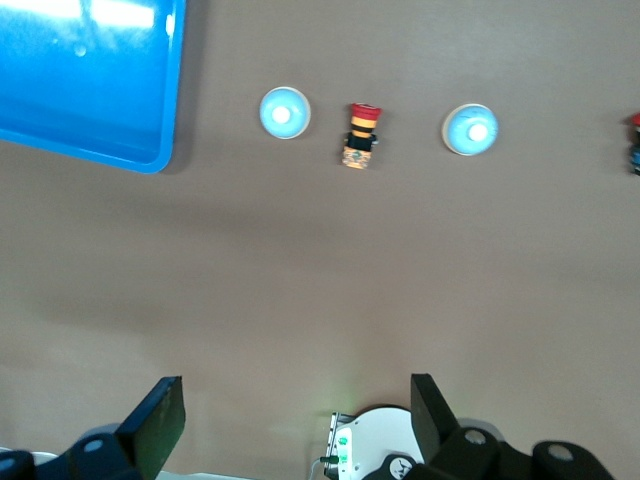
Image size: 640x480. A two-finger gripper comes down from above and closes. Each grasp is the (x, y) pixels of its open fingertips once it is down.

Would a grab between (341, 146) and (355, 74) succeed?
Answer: No

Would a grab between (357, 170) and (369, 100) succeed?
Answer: Yes

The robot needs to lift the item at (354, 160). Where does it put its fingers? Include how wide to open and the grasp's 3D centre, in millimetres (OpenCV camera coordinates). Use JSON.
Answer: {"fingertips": [[339, 131], [384, 141]], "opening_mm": 60, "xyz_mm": [51, -136, 500]}

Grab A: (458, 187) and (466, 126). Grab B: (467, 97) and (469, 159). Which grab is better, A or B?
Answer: B

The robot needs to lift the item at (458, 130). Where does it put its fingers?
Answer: [[454, 159], [482, 96]]

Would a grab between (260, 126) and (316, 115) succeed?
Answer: Yes

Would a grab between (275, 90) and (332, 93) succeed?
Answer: No

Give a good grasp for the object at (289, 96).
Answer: [[273, 81], [299, 143]]

